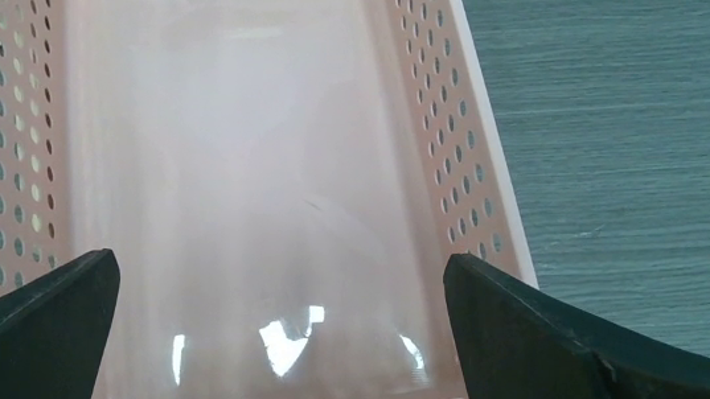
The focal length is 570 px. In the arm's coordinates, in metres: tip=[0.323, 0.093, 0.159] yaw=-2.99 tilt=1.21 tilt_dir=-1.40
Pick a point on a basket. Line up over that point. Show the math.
Basket: at (234, 130)
Where the gripper would land: (292, 330)
Error right in the picture: about -0.031 m
Error up in the picture: about 0.108 m
Picture right, in the arm's axes = (cos(yaw), sin(yaw)) = (cos(-2.99), sin(-2.99)) = (-0.989, -0.151)
Picture up, in the arm's axes = (-sin(yaw), cos(yaw)) = (0.151, -0.989)
Move = error right * picture right + error up * picture up = -0.031 * (-0.989, -0.151) + 0.108 * (0.151, -0.989) = (0.047, -0.102) m
Target = tip + move = (0.323, 0.093) + (0.047, -0.102) = (0.370, -0.009) m
Distance to move = sqrt(0.047^2 + (-0.102)^2) = 0.112 m
Already lined up (within 0.02 m)? 0.112 >= 0.02, so no
